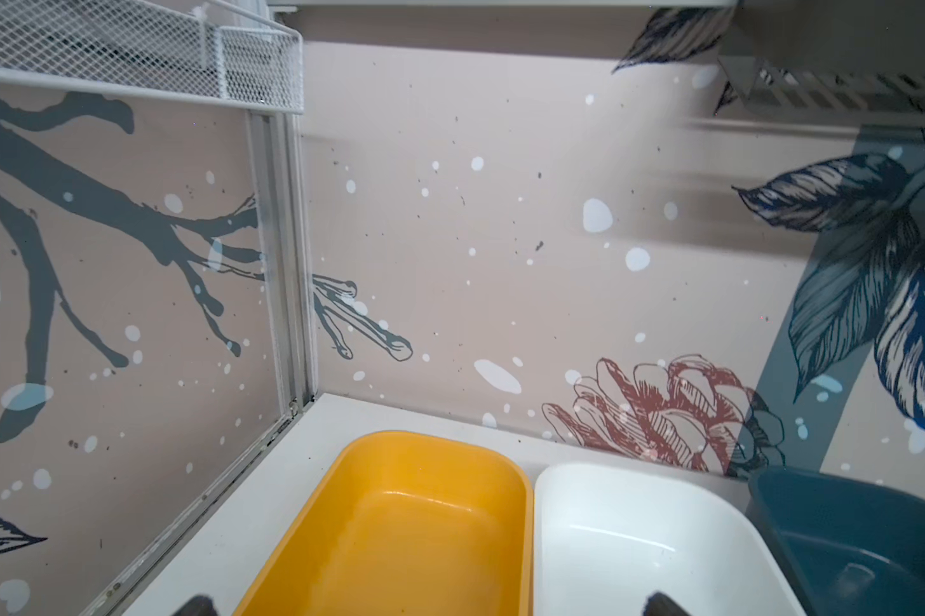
If the camera panned left, would the white tub seen at <642, 557>'s distance from the centre of the view grow? Yes
Assuming x increases rightward, does the white tub seen at <642, 557> have a smaller x-coordinate than the image's centre pixel? No
